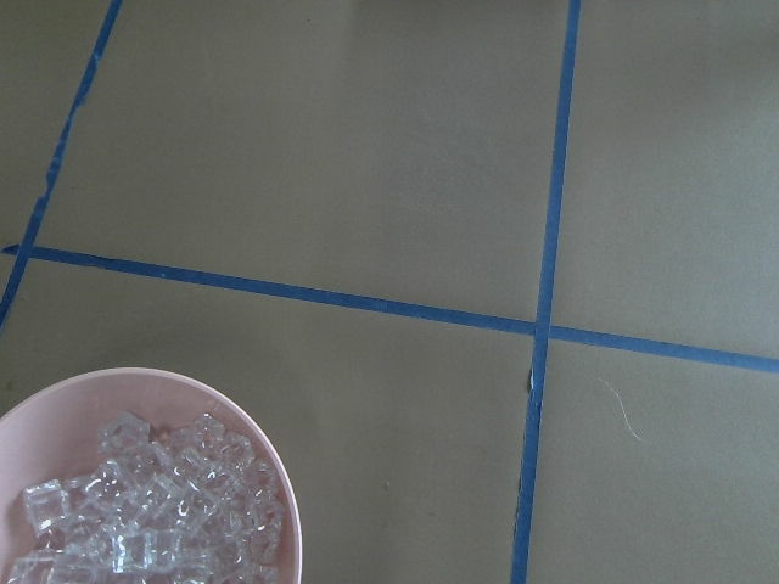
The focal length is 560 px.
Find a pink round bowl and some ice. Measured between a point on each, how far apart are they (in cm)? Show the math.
Pink round bowl: pixel (50, 431), depth ≈ 33.6 cm
Ice: pixel (46, 507), depth ≈ 34.4 cm
Gap in the image plane ≈ 5.0 cm
Depth gap = 34.4 - 33.6 = 0.8 cm
Distance = √(gap in the image plane² + depth gap²) = √(5.0² + 0.8²) = 5.1 cm
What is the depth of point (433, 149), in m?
0.456
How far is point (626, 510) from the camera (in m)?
0.381
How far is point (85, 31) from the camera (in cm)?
49.3
